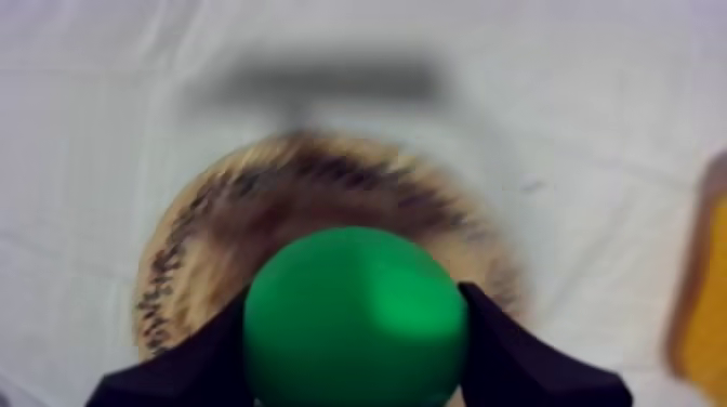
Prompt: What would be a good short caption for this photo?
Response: Gripper holding a rounded object

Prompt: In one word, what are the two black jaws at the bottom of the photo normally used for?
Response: Grasping

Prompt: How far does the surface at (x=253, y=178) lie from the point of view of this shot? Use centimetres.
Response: about 28.8 cm

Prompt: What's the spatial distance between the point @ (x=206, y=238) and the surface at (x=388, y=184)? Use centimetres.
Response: about 13.9 cm

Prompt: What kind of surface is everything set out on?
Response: A white, slightly creased covering

